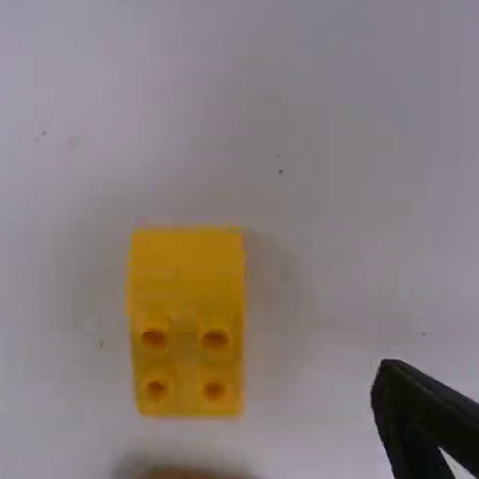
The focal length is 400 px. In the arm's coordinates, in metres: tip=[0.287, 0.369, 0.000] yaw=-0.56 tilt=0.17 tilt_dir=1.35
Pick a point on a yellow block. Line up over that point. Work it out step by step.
Yellow block: pixel (187, 320)
Going straight down, the gripper lands at: (187, 367)
Gap right in the picture ≈ 0.000 m
Gap up in the picture ≈ 0.013 m
Picture right, in the arm's axes = (cos(yaw), sin(yaw)) = (cos(-0.56), sin(-0.56)) = (0.847, -0.531)
Picture up, in the arm's axes = (-sin(yaw), cos(yaw)) = (0.531, 0.847)
Move = gap right * picture right + gap up * picture up = 0.000 * (0.847, -0.531) + 0.013 * (0.531, 0.847) = (0.007, 0.011) m
Goal = tip + move = (0.287, 0.369) + (0.007, 0.011) = (0.294, 0.380) m
Length of the move = sqrt(0.007^2 + 0.011^2) = 0.013 m
Lined up before moving (within 0.02 m)? 0.013 < 0.02, so yes
